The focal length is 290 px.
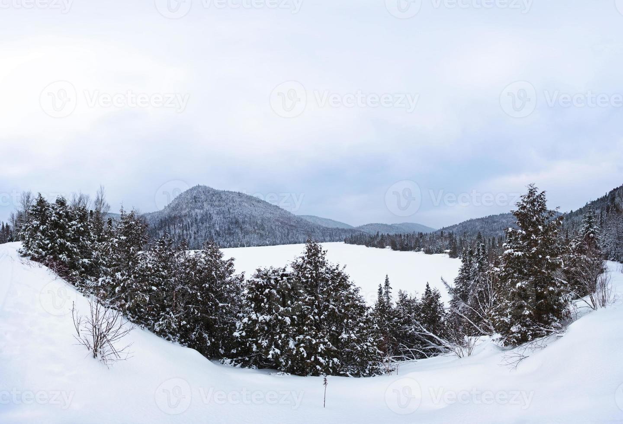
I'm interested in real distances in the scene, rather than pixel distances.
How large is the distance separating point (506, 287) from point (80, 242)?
91.2 ft

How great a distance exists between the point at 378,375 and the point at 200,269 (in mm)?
14020

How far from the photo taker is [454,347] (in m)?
16.9

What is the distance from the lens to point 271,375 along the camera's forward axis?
47.7ft

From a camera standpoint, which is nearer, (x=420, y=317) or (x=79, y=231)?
(x=79, y=231)

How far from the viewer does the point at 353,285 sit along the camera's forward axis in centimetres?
2309

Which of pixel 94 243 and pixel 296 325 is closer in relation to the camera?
pixel 296 325

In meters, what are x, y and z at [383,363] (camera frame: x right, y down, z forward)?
(5.54, 11.62, 22.25)

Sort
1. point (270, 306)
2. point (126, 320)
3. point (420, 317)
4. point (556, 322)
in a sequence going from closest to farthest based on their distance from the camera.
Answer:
point (556, 322)
point (126, 320)
point (270, 306)
point (420, 317)

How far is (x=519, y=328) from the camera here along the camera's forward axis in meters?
12.8

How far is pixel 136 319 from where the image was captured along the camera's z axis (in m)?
17.9

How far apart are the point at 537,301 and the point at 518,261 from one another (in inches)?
71.5

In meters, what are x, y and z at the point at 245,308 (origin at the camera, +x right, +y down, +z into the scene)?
(-4.36, 6.39, 19.12)

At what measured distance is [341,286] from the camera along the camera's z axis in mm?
19312

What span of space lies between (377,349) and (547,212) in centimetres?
1277

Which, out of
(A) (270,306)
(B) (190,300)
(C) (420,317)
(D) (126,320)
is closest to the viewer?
(D) (126,320)

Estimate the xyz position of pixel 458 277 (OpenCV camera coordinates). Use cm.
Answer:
(2286, 1027, 4506)

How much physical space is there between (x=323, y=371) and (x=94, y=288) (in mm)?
14605

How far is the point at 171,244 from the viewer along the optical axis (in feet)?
77.7

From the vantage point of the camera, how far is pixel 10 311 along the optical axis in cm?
805

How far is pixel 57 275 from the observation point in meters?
15.3

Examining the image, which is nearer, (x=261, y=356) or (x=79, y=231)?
(x=261, y=356)

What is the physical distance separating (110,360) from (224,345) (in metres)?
15.2
